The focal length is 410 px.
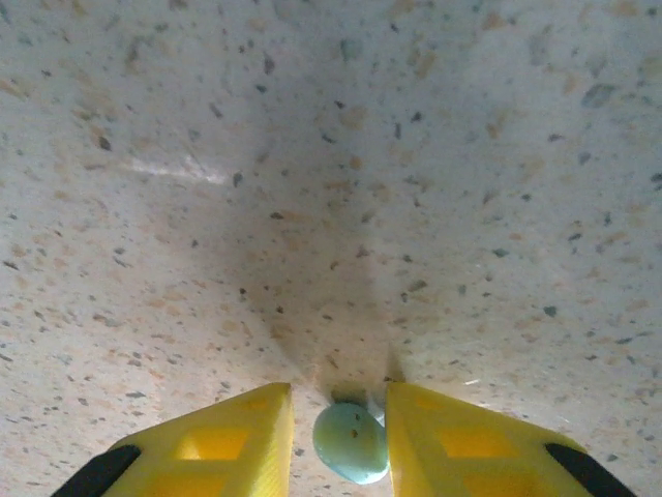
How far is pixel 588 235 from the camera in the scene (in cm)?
6.6

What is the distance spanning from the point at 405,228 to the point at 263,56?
0.034 meters

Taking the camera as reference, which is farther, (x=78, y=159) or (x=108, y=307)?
(x=108, y=307)

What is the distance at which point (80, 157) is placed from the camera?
6.7 cm

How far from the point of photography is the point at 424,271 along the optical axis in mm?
74

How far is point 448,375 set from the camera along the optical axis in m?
0.090

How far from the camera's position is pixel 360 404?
10.0 centimetres

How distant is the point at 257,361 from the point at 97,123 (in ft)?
0.192

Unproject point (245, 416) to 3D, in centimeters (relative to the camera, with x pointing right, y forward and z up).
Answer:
(-1.6, 7.3, -3.0)

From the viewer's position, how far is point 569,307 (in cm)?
7.5

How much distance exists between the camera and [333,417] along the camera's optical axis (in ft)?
0.308

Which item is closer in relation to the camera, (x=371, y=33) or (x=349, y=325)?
(x=371, y=33)

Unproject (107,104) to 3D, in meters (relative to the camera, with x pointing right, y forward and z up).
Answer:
(-0.034, 0.061, 0.023)

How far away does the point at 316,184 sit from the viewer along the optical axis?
6.6 cm

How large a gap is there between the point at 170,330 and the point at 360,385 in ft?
0.149
